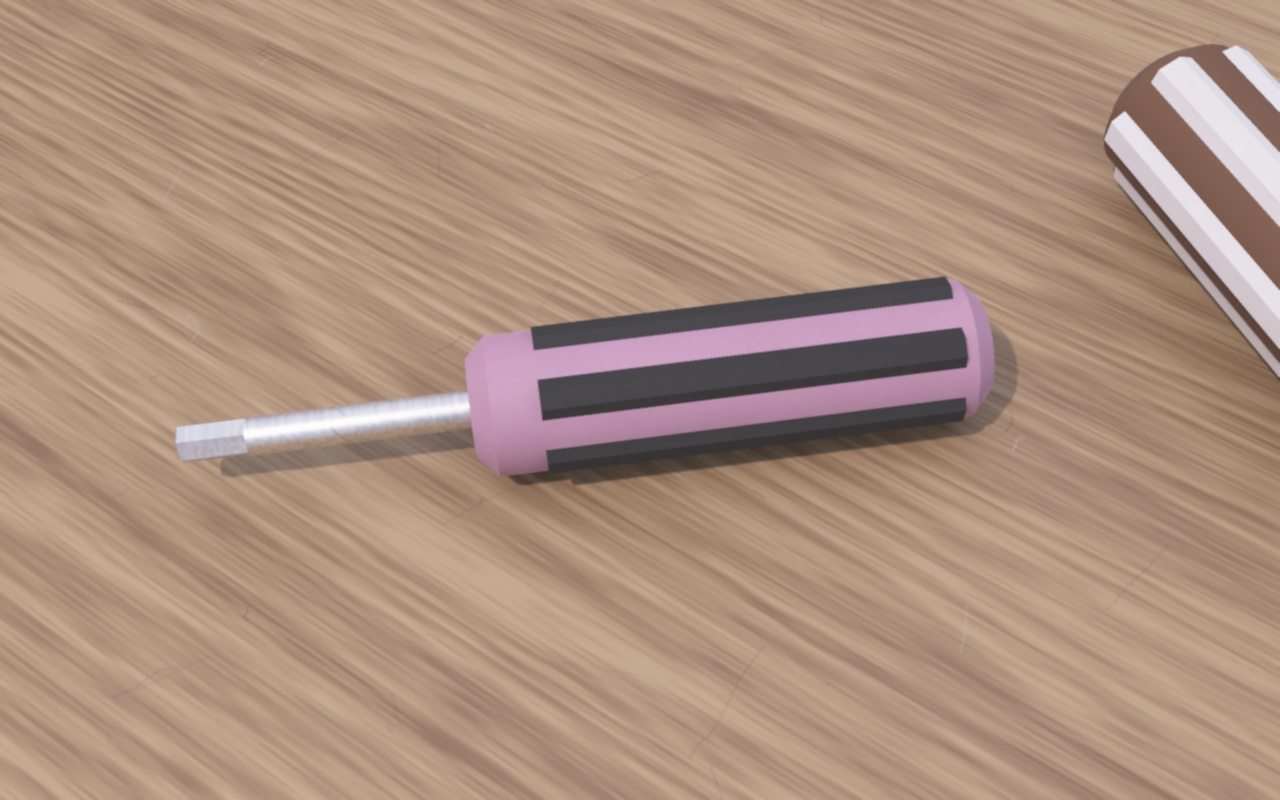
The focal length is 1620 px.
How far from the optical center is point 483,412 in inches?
8.96

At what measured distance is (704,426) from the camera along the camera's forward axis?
23.1cm

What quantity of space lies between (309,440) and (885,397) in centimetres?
8.3

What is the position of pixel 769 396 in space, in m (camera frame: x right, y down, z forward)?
(0.018, -0.001, 0.230)

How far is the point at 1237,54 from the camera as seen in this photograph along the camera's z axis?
25.7 cm

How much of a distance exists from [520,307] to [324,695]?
7.3 cm

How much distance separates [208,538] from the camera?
237 mm

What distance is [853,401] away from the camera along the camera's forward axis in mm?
231

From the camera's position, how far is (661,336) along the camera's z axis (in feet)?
0.757

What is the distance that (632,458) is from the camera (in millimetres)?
232

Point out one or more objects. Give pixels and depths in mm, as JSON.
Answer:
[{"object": "screwdriver", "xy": [676, 383], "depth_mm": 227}]

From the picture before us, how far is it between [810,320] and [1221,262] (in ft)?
0.213

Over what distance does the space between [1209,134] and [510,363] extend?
0.370 ft

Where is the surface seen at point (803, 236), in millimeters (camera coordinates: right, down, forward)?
(27, -27, 271)

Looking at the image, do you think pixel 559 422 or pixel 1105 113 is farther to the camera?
pixel 1105 113

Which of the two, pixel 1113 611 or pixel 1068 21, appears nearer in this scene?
pixel 1113 611

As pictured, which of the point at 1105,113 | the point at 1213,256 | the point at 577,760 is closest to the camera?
the point at 577,760

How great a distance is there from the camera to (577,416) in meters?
0.228
